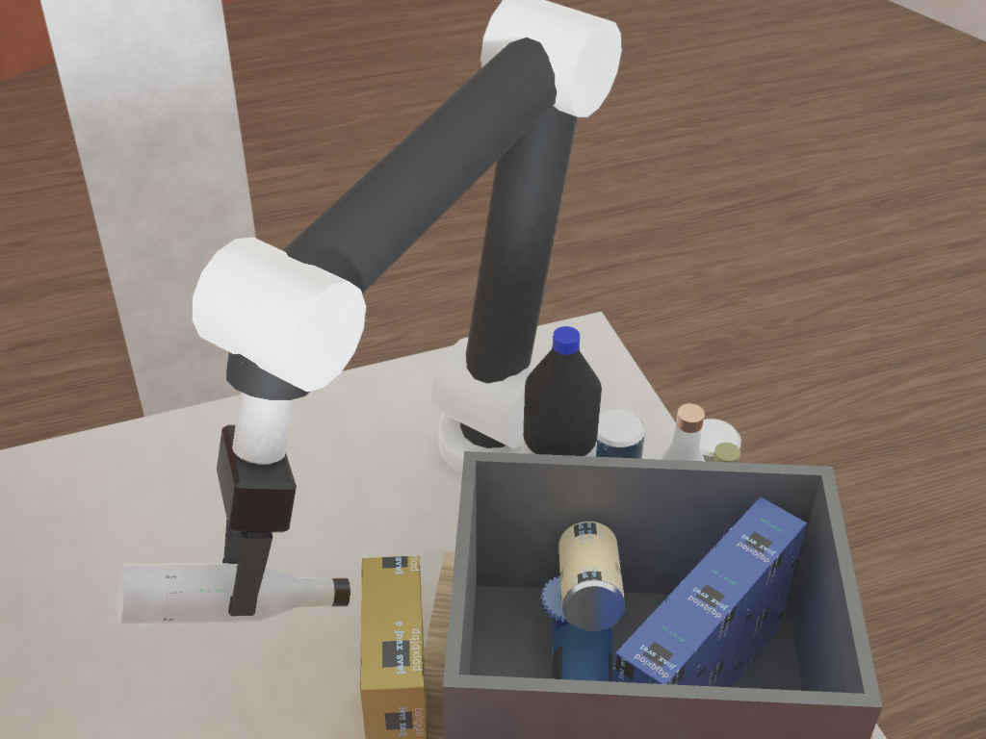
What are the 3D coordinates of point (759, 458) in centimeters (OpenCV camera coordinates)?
(53.3, 17.8, 251.1)

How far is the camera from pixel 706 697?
1.145 metres

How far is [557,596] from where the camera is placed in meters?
1.397

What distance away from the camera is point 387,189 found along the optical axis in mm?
1210

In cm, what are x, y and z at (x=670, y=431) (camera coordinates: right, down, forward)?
(24.2, 8.5, 171.0)

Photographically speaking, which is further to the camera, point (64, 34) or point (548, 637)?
point (64, 34)

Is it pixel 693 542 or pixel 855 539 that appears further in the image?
pixel 855 539

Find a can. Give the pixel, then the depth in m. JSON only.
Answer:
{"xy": [590, 576], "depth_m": 1.310}

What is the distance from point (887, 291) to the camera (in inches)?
114.66

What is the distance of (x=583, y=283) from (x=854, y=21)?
1607 millimetres

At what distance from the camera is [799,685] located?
1.408 meters

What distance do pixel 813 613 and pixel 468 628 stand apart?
0.376 m

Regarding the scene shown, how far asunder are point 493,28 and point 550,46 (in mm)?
74

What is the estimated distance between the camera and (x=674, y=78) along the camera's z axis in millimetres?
3634

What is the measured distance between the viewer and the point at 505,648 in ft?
4.729

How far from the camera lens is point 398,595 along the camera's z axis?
123.6cm

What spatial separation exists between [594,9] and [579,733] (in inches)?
123.73
